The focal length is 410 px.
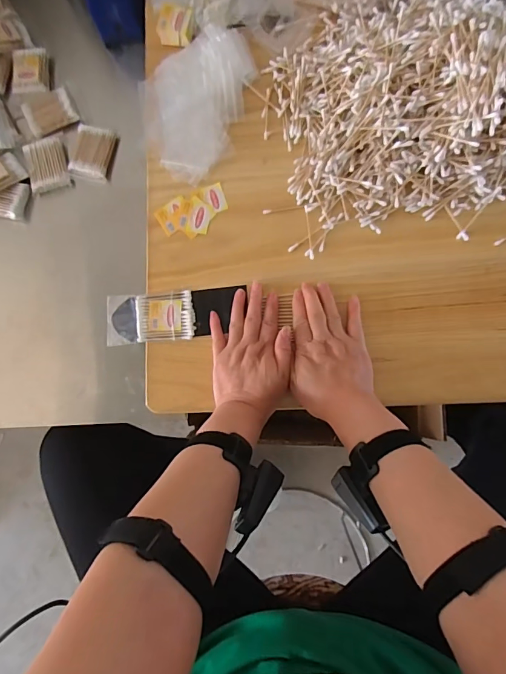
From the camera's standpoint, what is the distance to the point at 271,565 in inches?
37.69

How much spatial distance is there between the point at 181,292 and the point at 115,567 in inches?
13.27

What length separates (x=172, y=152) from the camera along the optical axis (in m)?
0.558

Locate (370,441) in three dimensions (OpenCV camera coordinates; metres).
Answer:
(0.115, 0.103, 0.403)

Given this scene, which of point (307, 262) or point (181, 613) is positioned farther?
point (307, 262)

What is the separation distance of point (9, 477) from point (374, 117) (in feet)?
3.689

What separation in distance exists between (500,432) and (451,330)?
6.66 inches

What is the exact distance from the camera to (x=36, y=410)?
1.861ft

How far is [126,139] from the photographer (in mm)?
672

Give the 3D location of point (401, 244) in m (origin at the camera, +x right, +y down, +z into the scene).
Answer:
(0.189, -0.118, 0.521)

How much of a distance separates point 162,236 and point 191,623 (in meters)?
0.435

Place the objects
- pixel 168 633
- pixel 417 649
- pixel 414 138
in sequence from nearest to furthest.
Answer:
pixel 168 633, pixel 417 649, pixel 414 138

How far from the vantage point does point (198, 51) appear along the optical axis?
0.560 metres

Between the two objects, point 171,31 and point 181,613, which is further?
point 171,31

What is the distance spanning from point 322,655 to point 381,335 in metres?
0.334

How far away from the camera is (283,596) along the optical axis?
0.544 m

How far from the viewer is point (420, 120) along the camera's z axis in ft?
1.549

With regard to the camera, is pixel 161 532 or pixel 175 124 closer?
pixel 161 532

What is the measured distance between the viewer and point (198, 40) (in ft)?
1.857

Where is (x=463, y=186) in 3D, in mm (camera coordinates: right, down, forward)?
(255, -183, 496)

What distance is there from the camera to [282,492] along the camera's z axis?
37.08 inches

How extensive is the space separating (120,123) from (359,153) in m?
0.409

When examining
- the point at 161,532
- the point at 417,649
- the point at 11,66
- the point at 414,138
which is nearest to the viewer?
the point at 161,532
